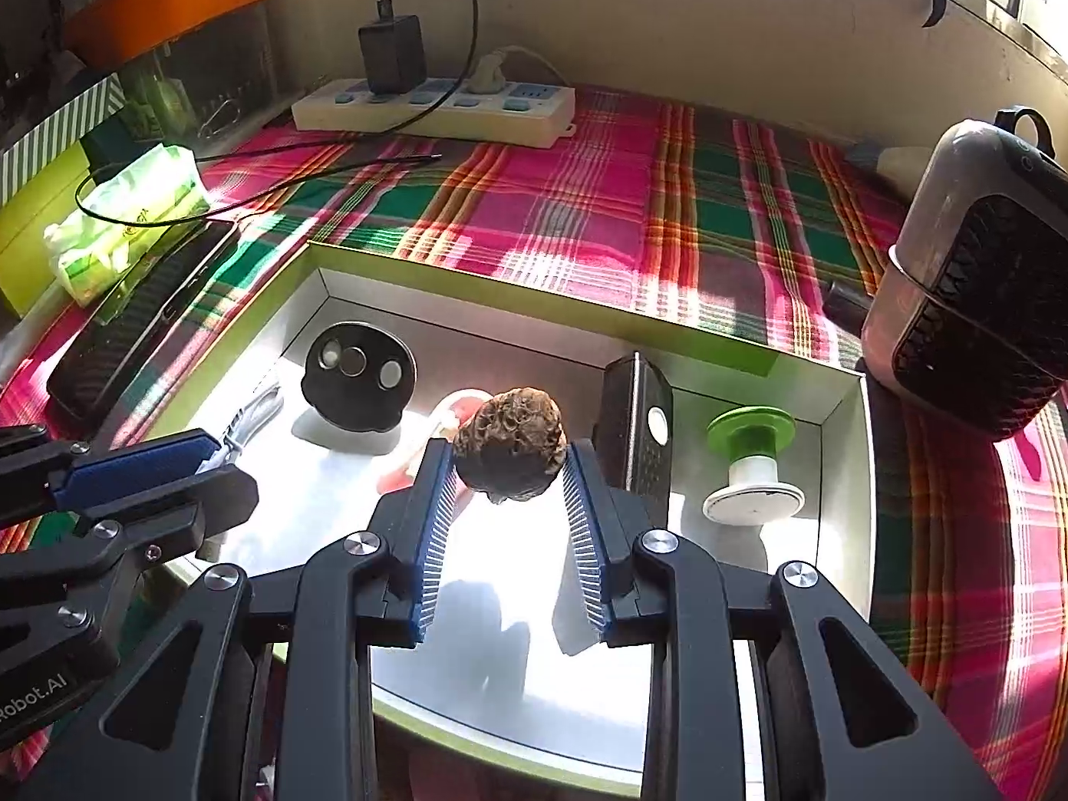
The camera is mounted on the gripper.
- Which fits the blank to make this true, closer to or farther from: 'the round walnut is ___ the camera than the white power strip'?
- closer to
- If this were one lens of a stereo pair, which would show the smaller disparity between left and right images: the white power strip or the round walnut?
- the white power strip
